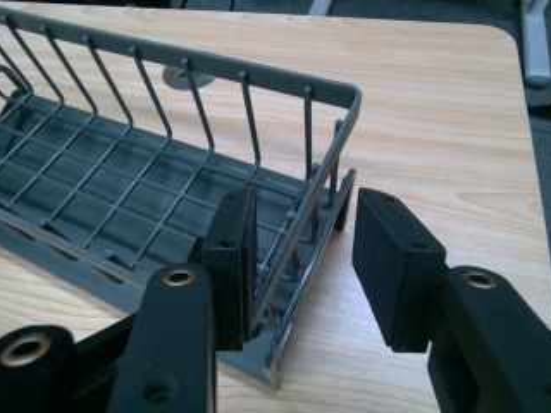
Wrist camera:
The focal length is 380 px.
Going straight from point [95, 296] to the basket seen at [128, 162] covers 0.080 m.
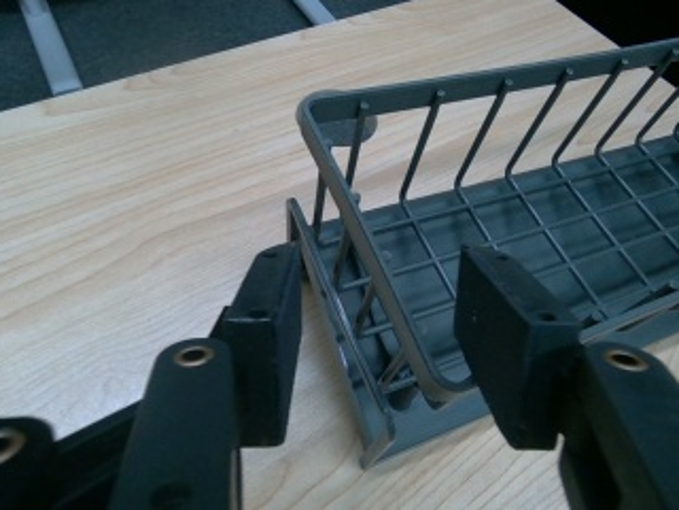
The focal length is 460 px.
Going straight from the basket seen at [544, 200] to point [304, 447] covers 0.177 m.
